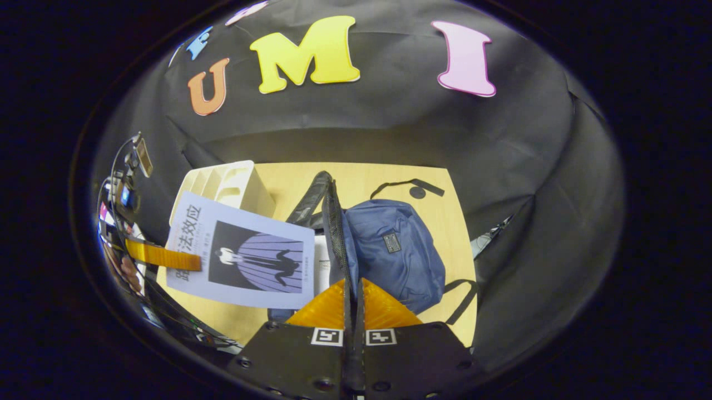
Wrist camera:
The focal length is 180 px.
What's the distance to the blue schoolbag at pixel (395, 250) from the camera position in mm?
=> I'd say 374 millimetres.
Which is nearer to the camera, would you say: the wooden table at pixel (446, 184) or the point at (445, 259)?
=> The nearer one is the point at (445, 259).
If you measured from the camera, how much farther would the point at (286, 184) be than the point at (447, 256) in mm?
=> By about 206 millimetres.
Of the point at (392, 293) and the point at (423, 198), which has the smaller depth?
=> The point at (392, 293) is the nearer one.
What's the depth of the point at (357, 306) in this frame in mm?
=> 95 millimetres, roughly.
